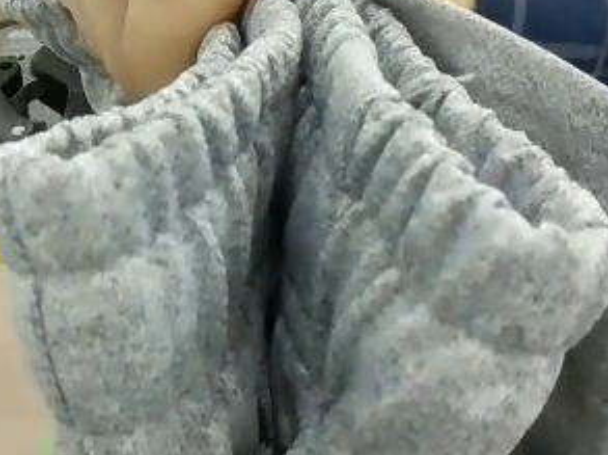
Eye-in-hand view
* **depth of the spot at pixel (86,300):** 8 centimeters
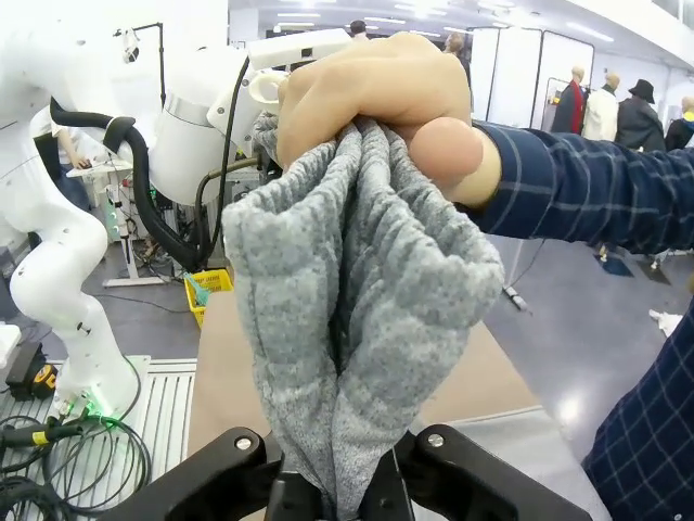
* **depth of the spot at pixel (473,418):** 60 centimeters
